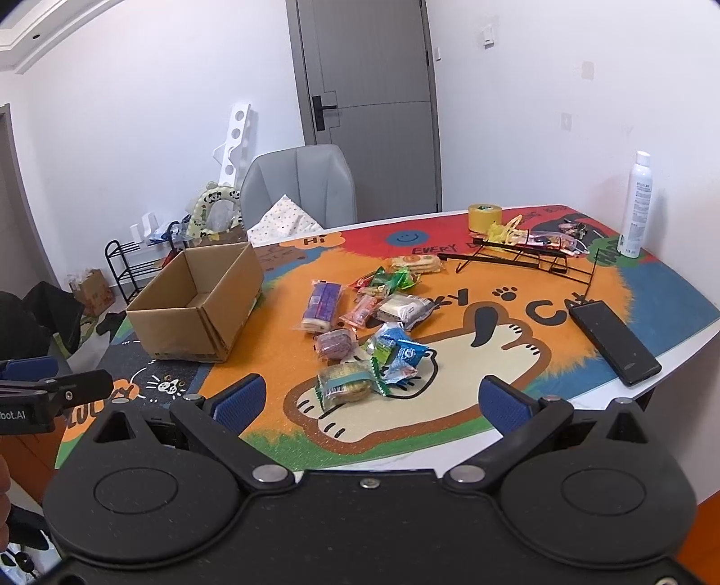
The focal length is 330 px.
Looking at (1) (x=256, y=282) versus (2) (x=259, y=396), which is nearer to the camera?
(2) (x=259, y=396)

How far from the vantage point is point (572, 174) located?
869 millimetres

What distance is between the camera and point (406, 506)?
0.049 m

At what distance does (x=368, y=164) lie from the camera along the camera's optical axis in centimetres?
212.6

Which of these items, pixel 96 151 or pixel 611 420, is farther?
pixel 96 151

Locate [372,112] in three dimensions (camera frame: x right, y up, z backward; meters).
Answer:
(0.019, 1.188, -1.942)

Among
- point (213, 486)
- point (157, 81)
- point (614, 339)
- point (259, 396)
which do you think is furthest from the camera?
point (157, 81)

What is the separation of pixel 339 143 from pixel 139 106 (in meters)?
1.460

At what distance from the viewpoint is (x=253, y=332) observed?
0.510 meters

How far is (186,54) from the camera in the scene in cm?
150.8

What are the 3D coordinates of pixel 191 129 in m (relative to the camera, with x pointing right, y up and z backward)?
(-1.172, 1.099, -1.787)

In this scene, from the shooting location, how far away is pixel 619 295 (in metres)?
0.474

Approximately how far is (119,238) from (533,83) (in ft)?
9.124

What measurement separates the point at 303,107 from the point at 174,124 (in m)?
0.886

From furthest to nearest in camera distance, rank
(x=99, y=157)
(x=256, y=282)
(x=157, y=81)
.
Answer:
(x=99, y=157)
(x=157, y=81)
(x=256, y=282)

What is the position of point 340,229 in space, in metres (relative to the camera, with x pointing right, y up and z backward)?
(-0.073, 0.169, -0.839)

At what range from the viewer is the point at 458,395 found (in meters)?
0.365

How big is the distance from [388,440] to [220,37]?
2.353m

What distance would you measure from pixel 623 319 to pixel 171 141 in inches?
96.74

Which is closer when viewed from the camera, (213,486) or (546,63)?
(213,486)

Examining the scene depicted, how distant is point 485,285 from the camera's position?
550 mm

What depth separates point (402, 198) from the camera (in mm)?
2285

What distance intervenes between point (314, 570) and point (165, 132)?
2.471 meters
